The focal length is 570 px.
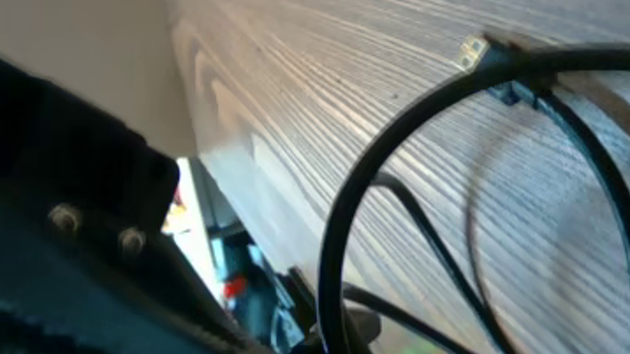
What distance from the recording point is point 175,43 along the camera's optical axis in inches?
30.38

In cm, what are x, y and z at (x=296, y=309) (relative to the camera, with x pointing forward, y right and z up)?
(48.7, -1.5, -11.2)

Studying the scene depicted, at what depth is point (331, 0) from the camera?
0.285 meters

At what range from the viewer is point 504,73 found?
165mm

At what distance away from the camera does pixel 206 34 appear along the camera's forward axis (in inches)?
22.54

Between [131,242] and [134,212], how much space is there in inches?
0.78

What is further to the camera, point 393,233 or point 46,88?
point 393,233

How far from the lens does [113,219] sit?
0.144 metres

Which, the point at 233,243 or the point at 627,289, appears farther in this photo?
the point at 233,243

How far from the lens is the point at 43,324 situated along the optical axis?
0.332ft

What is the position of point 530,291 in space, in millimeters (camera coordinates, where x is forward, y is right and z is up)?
(204, 79, -42)

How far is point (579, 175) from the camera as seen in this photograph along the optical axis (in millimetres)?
164

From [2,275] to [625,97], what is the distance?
0.144 metres

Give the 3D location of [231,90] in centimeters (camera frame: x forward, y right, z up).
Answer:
(55.1, -7.8, 8.2)

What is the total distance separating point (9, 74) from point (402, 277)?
0.737ft

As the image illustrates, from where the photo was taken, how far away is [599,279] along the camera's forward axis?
0.170m

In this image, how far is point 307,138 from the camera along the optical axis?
1.268 ft

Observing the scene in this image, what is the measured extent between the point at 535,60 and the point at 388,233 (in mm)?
166

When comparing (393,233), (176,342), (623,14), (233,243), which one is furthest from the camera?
(233,243)

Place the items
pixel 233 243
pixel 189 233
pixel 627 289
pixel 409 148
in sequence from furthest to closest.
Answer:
pixel 233 243 > pixel 189 233 > pixel 409 148 > pixel 627 289

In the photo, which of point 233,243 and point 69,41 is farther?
point 233,243

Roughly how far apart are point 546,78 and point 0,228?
14.3 cm

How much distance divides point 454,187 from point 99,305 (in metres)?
0.162
